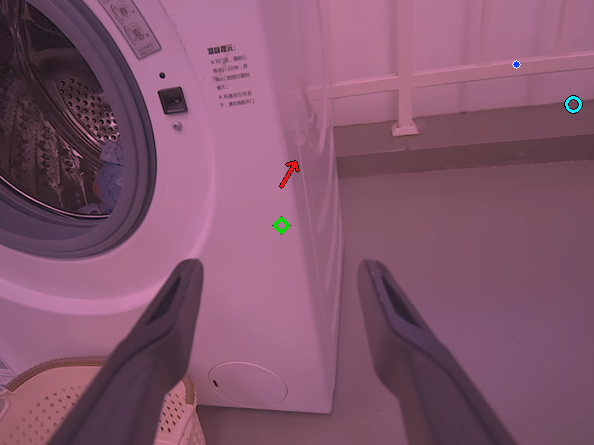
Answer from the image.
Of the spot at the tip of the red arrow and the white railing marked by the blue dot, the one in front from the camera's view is the spot at the tip of the red arrow.
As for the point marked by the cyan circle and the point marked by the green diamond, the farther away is the point marked by the cyan circle.
